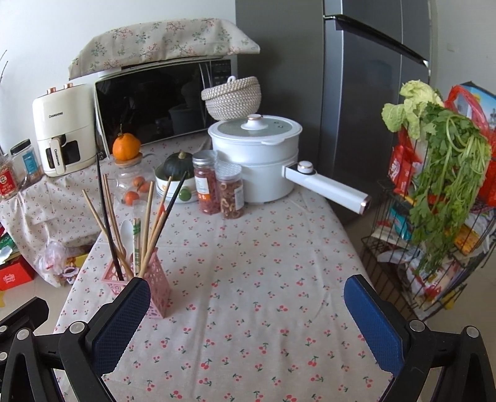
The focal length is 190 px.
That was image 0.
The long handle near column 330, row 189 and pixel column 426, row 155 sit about 21.8 cm from each other.
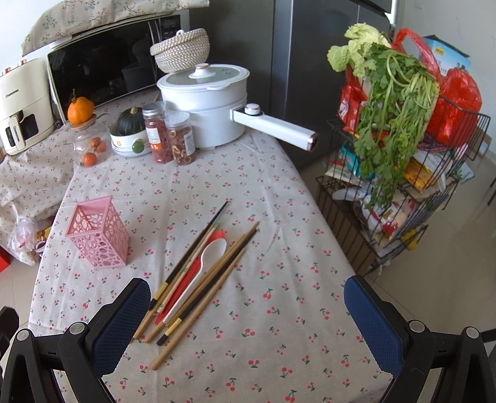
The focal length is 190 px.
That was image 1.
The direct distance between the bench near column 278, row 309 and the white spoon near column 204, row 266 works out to 13.6 cm.
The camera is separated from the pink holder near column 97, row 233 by 27.5 cm.
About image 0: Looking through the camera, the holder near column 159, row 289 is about 33.6 cm away.
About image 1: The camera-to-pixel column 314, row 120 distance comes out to 86.4 cm.
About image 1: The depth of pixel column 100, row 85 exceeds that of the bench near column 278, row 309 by 23.6 cm.
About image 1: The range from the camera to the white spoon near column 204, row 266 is 35.5 cm.
